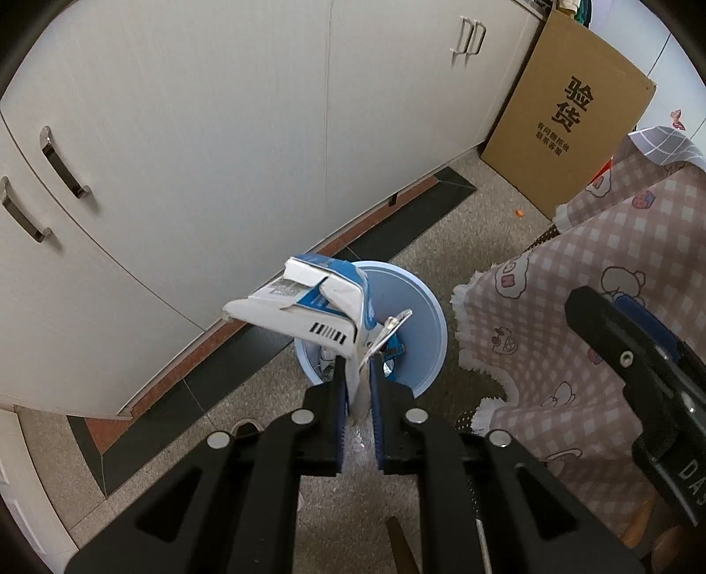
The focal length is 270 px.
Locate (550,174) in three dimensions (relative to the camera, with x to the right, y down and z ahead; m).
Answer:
(0.787, -0.482, 0.804)

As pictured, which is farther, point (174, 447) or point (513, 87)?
point (513, 87)

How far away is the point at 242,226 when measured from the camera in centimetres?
42.7

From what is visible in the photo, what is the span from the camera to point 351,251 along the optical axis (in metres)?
0.778

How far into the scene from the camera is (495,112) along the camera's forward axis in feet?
2.626

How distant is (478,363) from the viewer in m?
0.455

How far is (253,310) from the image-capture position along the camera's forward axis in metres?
0.100

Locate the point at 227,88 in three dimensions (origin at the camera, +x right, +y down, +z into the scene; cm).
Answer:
(-14.4, -23.3, 21.5)

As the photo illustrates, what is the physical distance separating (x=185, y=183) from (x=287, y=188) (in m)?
0.196

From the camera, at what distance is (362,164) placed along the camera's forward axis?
0.545 metres

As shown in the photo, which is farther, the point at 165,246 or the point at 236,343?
the point at 236,343

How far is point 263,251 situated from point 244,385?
331 mm

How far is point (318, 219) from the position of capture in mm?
596

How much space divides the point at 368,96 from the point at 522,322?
43.3 centimetres

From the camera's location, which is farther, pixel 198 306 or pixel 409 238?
pixel 409 238

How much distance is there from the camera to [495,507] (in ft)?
0.142

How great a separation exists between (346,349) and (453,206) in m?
0.927
